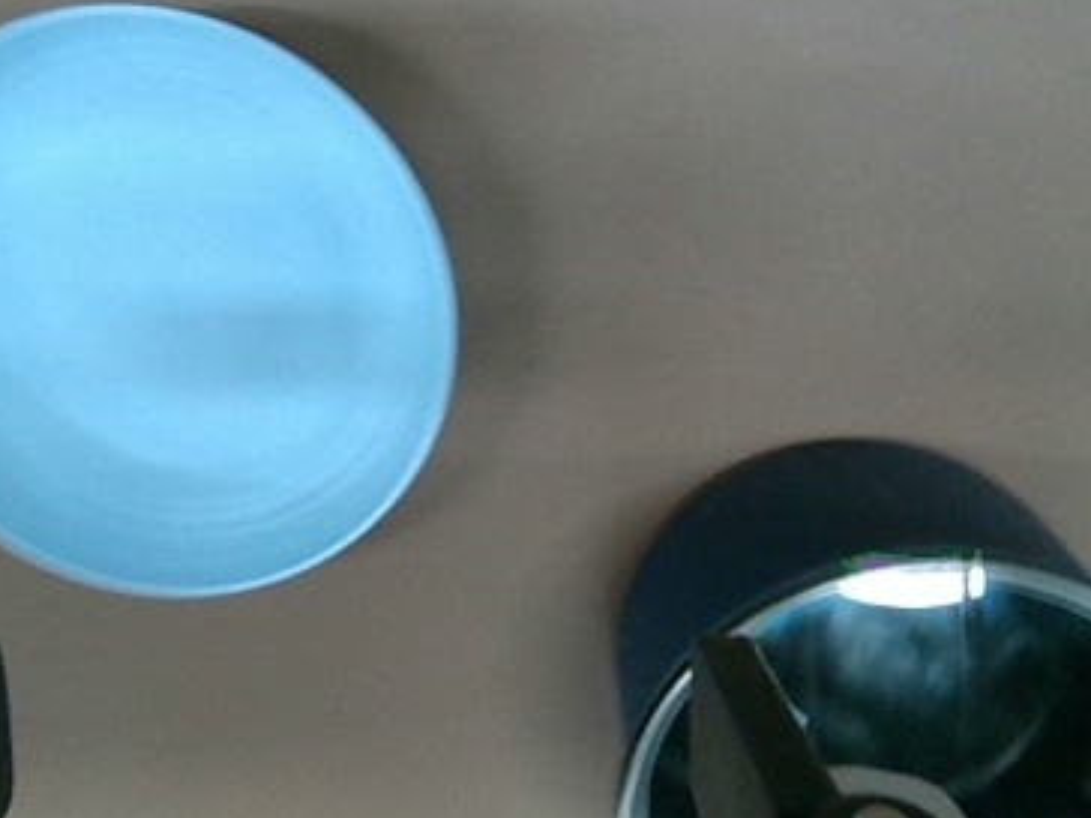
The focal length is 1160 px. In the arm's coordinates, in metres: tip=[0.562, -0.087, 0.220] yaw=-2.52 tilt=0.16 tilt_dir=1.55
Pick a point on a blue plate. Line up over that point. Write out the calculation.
Blue plate: at (145, 301)
Where the gripper would land: (449, 269)
Error right in the picture ≈ -0.104 m
Error up in the picture ≈ -0.016 m
Picture right, in the arm's axes = (cos(yaw), sin(yaw)) = (cos(-2.52), sin(-2.52)) = (-0.813, -0.582)
Picture up, in the arm's axes = (-sin(yaw), cos(yaw)) = (0.582, -0.813)
Move = error right × picture right + error up × picture up = -0.104 × (-0.813, -0.582) + (-0.016) × (0.582, -0.813) = (0.075, 0.074) m
Goal = tip + move = (0.562, -0.087) + (0.075, 0.074) = (0.637, -0.013) m
Distance to move = √(0.075² + 0.074²) = 0.105 m
Lined up before the move (within 0.02 m)? 0.105 ≥ 0.02, so no
